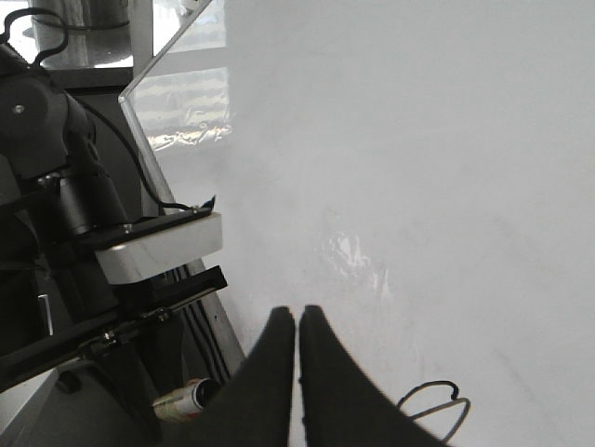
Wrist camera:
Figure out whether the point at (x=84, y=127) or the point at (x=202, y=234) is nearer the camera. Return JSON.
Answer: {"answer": "point at (x=202, y=234)"}
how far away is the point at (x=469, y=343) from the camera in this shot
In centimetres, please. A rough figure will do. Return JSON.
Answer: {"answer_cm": 32}
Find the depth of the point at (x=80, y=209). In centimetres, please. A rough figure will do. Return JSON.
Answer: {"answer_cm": 29}
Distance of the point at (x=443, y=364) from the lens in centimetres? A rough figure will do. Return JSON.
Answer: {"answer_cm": 33}
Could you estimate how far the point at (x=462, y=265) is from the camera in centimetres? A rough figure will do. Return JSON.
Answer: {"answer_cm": 35}
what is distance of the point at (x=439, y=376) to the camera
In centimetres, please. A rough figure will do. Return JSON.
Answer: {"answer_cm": 33}
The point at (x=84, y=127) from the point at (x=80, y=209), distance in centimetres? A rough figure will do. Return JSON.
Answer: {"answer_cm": 6}
